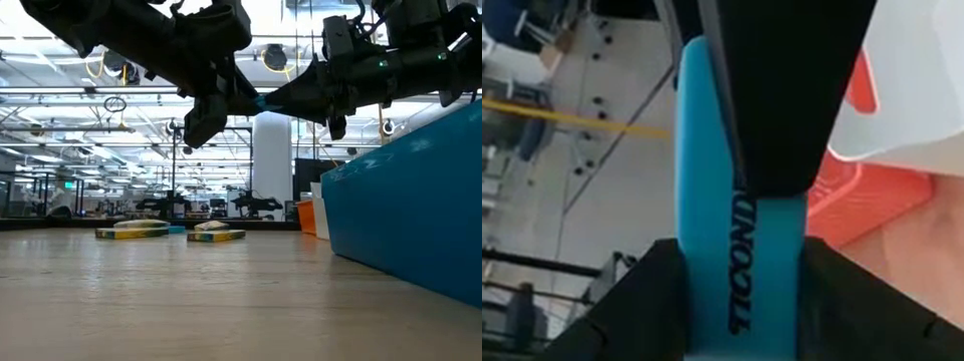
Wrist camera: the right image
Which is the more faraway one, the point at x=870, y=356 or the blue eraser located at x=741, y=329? blue eraser located at x=741, y=329
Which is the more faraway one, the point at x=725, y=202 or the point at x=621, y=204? point at x=621, y=204
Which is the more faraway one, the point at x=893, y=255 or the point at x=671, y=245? point at x=893, y=255
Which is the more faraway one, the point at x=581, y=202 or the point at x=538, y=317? point at x=581, y=202
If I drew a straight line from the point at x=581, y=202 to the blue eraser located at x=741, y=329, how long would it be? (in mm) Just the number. 4404
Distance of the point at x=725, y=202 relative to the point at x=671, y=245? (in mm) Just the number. 12
